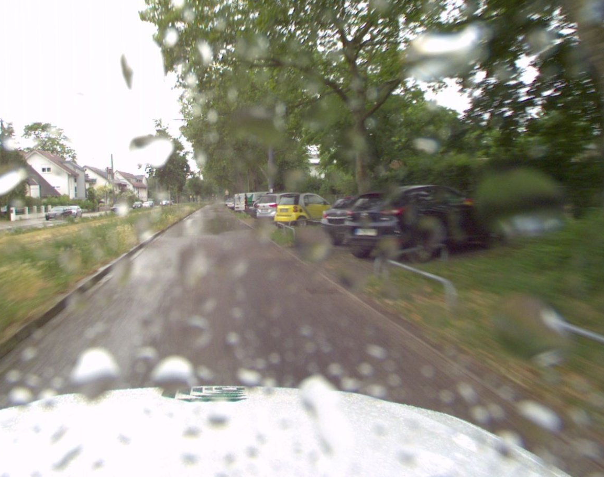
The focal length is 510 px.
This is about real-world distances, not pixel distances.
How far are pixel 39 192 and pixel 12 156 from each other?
1082cm

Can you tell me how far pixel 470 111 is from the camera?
1502 centimetres

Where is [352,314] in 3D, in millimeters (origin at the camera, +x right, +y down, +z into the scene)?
(552, 931, 6786)

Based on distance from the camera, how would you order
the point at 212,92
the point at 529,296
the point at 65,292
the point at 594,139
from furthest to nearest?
the point at 594,139 → the point at 212,92 → the point at 65,292 → the point at 529,296

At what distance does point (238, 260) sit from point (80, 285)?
474 centimetres

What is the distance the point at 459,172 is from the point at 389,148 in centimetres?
899

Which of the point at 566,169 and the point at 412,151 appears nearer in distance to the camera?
the point at 566,169

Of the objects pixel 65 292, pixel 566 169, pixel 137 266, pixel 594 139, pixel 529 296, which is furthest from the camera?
pixel 594 139

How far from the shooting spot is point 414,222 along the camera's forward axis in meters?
10.7

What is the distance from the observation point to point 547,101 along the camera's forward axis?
14.8 m

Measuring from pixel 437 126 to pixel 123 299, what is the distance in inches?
980

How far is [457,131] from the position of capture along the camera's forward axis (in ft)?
51.4

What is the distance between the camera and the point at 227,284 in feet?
28.7

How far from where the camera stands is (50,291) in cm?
703

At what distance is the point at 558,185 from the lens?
587 inches

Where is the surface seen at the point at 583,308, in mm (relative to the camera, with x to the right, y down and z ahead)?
(3122, 762, 6783)

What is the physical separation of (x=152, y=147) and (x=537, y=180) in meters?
23.9

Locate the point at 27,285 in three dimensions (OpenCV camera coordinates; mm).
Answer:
(-4099, 725, 7001)

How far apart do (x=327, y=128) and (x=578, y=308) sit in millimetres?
23689

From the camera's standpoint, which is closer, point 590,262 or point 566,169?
point 590,262

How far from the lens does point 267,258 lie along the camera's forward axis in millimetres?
12427

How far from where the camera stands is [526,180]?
1631 cm

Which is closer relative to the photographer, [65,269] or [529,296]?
[529,296]
